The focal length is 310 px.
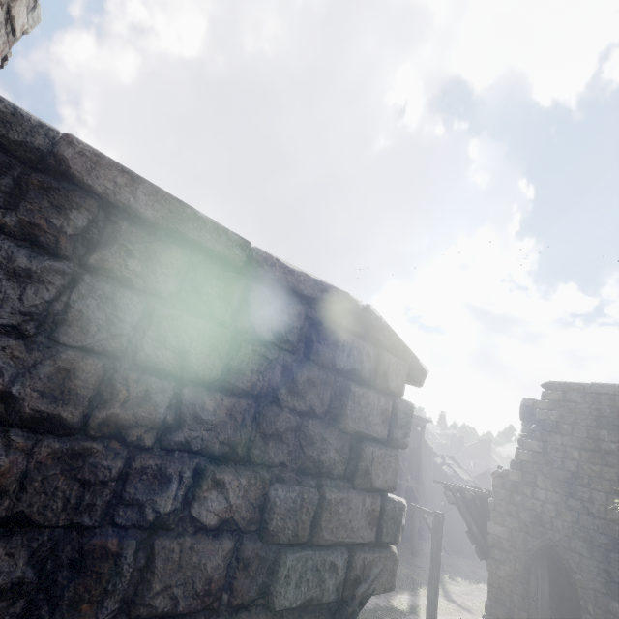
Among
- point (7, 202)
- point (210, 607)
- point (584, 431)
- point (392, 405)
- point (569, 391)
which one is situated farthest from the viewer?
point (569, 391)

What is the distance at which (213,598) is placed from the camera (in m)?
1.89

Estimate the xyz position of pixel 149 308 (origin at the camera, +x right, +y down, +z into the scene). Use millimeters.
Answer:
(-977, -9, 1889)

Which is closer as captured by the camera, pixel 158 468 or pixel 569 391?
pixel 158 468

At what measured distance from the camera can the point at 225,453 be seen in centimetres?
205

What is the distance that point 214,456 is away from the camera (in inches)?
78.8

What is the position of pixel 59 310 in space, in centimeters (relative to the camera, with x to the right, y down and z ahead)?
(-131, 1, 163)

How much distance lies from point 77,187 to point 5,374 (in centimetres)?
105

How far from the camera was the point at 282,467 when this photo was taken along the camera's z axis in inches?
90.1

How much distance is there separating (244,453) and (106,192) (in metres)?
1.85

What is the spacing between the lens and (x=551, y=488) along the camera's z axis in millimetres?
11398

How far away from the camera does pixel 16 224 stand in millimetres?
1569

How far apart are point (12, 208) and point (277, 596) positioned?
2.80m

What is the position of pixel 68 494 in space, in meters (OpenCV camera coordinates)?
(-1.21, 0.93, 1.55)

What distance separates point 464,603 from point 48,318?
85.7ft

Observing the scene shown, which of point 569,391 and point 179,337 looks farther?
point 569,391

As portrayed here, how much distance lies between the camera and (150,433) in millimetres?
1803

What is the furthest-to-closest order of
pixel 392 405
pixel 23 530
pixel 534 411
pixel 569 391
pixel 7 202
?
pixel 534 411 → pixel 569 391 → pixel 392 405 → pixel 7 202 → pixel 23 530

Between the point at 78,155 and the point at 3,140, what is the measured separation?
1.00 feet

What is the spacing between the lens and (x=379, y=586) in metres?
2.66

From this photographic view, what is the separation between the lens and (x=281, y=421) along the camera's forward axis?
234 centimetres

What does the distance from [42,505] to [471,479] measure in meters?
42.7

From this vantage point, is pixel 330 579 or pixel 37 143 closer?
pixel 37 143
